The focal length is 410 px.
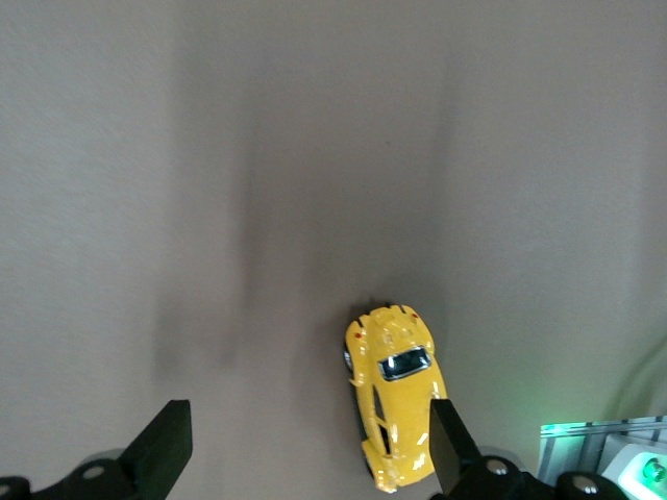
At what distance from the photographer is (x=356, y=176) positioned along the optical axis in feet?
0.66

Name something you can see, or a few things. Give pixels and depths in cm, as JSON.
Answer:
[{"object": "car", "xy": [394, 406], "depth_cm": 19.4}]

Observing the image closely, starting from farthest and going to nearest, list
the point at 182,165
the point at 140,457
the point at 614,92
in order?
1. the point at 614,92
2. the point at 182,165
3. the point at 140,457

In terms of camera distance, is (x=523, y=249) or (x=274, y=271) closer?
(x=274, y=271)

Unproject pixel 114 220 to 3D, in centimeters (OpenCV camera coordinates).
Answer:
(-9.5, -1.5, 17.1)

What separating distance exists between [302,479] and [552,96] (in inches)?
10.35

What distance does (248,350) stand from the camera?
0.662 feet

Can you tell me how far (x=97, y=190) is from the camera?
16.6 centimetres

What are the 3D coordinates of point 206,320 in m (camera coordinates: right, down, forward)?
(-0.062, 0.031, 0.192)

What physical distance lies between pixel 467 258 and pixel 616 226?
11.9cm

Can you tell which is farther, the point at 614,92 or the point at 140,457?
the point at 614,92

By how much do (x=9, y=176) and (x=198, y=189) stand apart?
7.0cm

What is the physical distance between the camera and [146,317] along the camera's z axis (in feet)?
0.60

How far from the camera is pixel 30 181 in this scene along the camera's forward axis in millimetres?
158

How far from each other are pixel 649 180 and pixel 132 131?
0.31 m

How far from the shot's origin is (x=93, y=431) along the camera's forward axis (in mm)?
185

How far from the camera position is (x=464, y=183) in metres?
0.22

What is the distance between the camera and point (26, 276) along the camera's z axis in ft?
0.54
